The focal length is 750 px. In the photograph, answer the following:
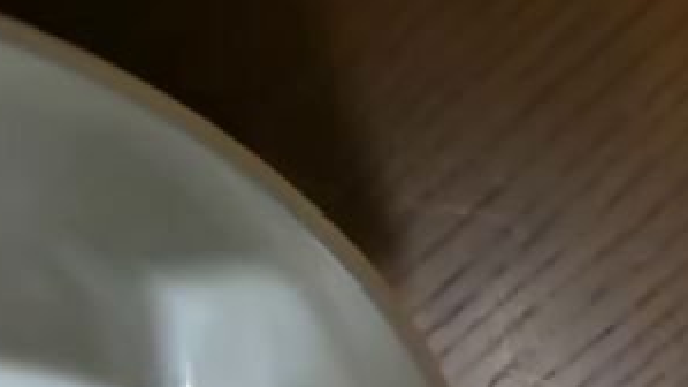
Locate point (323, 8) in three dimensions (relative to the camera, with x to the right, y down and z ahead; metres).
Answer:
(-0.003, -0.023, 0.097)

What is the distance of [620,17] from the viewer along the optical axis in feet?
0.338

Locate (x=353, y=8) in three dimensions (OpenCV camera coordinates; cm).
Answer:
(0.1, -2.3, 9.7)

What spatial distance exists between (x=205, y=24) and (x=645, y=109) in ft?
0.203

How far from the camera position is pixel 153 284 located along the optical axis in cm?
9.9

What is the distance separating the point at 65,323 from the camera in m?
0.100

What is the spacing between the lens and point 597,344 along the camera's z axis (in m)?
0.119

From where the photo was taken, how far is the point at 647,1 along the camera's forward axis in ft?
0.337

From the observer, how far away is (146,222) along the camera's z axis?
9.5 cm

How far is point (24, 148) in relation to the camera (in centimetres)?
9.0

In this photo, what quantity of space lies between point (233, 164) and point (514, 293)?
0.049m

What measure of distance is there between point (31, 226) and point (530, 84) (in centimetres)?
6.9

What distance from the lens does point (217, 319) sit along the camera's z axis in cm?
10.2

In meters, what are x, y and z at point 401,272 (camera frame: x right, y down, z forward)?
(0.008, 0.012, 0.110)

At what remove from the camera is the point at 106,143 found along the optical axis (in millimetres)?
90

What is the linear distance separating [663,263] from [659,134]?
21 mm

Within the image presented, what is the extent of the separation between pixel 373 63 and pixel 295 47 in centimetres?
1.1

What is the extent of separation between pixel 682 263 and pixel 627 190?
0.017 m
